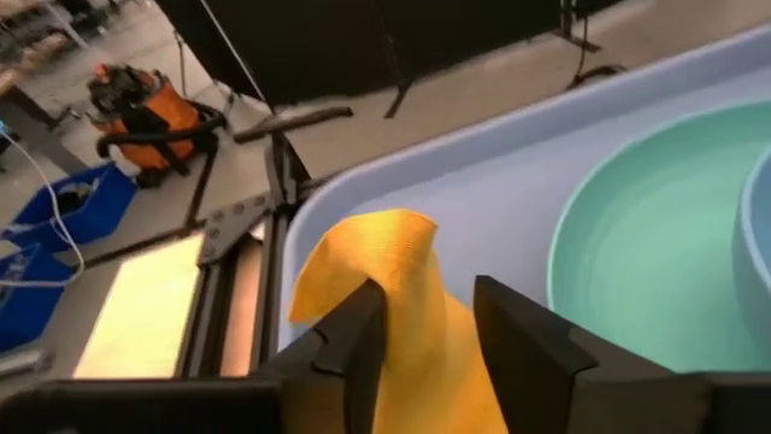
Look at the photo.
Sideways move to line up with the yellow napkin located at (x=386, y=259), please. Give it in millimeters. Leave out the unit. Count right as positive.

-11

